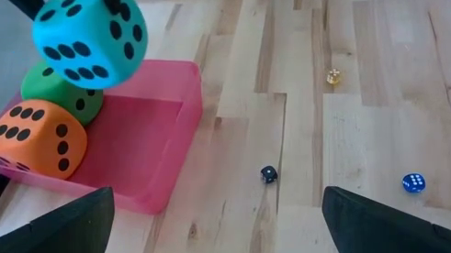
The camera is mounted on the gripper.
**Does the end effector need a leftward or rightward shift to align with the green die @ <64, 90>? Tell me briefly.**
Left!

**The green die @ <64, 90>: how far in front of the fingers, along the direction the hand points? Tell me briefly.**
Approximately 11.3 inches.

